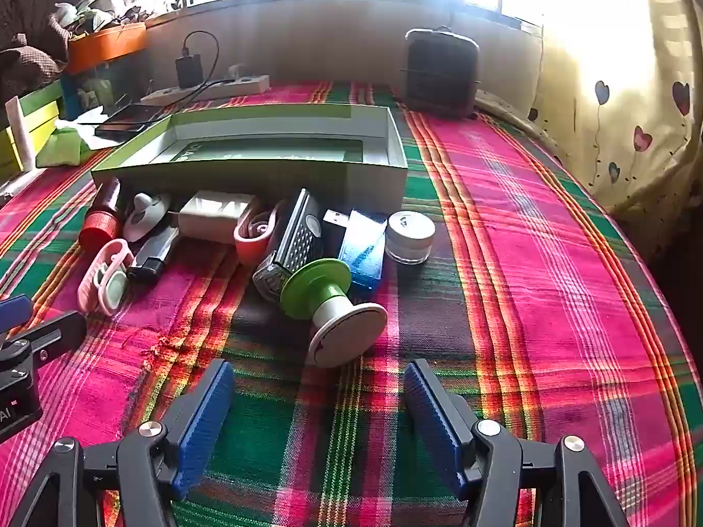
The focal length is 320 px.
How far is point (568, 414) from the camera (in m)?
0.102
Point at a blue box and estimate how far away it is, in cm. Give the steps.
Location: (364, 248)
Opposite edges: (341, 245), (383, 256)
Size in pixels = sqrt((383 - 341)**2 + (256 - 245)**2) = 43 px
Physical size ~ 2.2 cm
Distance from the camera = focal length * physical size / size in pixels = 320 * 2.2 / 43 = 16.4 cm
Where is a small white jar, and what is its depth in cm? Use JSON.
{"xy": [411, 235], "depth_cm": 16.0}
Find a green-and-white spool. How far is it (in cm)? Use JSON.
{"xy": [333, 308], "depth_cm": 11.7}
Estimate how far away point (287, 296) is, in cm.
12.8
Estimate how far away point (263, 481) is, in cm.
9.5
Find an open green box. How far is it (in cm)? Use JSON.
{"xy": [256, 174], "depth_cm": 19.2}
